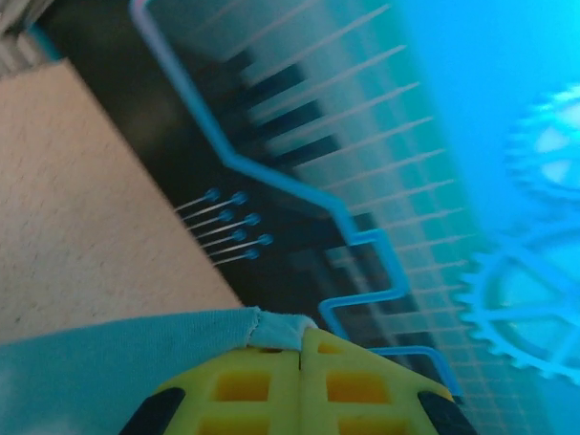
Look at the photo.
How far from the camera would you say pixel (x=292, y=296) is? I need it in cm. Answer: around 60 centimetres
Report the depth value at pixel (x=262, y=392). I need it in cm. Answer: around 7 centimetres
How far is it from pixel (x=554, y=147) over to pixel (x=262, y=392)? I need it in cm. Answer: around 39 centimetres
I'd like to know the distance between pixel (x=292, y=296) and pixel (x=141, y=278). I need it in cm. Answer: around 23 centimetres
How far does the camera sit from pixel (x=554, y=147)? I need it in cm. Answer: around 35 centimetres
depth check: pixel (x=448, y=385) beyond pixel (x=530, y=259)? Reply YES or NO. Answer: YES
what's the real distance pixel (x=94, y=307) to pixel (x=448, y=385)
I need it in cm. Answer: around 53 centimetres
